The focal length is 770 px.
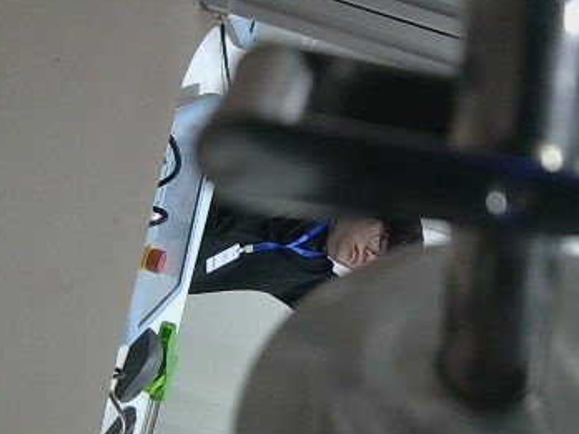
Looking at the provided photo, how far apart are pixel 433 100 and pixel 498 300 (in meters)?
0.03

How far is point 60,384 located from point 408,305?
0.45m

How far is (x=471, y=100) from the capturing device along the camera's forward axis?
10.2 centimetres

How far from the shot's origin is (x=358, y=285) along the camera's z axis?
14.2 centimetres

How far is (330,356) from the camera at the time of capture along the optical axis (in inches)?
5.16

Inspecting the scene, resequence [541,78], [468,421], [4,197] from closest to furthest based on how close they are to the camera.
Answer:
[541,78], [468,421], [4,197]

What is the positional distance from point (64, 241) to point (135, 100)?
10.5 centimetres

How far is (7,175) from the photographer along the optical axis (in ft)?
1.24

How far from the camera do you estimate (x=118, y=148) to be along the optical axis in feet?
1.67

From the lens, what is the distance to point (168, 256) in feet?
3.35

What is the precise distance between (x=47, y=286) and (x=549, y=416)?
39.3 centimetres

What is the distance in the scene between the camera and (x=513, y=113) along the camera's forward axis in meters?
0.10

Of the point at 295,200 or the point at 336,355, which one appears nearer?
the point at 295,200

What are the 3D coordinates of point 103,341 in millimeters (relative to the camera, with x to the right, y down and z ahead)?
(-140, 95, 605)

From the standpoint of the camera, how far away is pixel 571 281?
0.445ft

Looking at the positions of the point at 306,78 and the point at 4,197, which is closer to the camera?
the point at 306,78

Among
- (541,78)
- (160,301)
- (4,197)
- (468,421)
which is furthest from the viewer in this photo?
(160,301)

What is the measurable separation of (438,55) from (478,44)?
45.5cm

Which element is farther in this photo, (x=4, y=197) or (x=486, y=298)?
(x=4, y=197)

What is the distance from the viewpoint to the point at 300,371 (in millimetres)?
131

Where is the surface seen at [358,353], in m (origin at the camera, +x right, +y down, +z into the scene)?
(0.012, 0.023, 0.129)

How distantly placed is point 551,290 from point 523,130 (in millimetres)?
27

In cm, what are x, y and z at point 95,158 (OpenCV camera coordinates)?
(-11.5, -3.5, 47.7)
